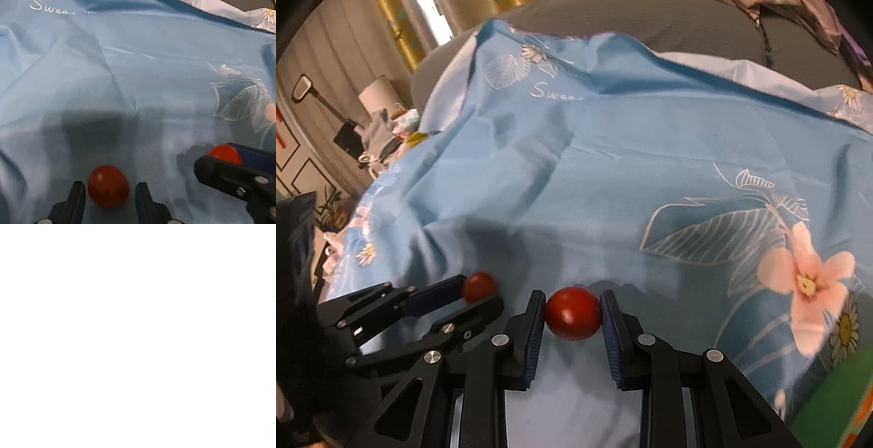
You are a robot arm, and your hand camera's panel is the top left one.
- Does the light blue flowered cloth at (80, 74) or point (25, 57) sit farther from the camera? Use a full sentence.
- Of the light blue flowered cloth at (80, 74) and point (25, 57), the one farther from the camera is point (25, 57).
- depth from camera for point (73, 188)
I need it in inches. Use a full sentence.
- Point (73, 188) is at a depth of 3.9 in.
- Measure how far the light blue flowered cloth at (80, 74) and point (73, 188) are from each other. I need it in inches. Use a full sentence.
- distance from the light blue flowered cloth at (80, 74) to point (73, 188) is roughly 3.7 in
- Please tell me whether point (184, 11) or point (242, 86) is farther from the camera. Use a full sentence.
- Comparing point (242, 86) and point (184, 11), the more distant object is point (184, 11).
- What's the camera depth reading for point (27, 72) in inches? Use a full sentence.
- From where the picture was taken, point (27, 72) is about 6.0 in away.
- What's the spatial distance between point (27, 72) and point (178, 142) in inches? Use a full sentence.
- The 3D distance between point (27, 72) and point (178, 142) comes to 5.8 in.
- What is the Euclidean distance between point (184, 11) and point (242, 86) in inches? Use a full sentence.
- The distance of point (184, 11) from point (242, 86) is about 10.9 in.
